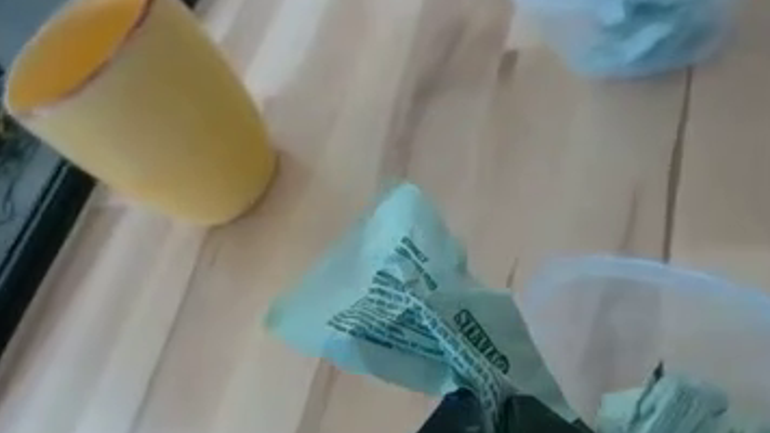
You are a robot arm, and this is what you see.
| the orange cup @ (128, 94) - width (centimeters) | 7.7 |
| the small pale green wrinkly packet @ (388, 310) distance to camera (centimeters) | 11.6 |
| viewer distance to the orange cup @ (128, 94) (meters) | 0.280 |
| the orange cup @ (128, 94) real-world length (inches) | 4.9 |
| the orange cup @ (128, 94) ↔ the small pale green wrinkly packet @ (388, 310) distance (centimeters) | 21.7 |
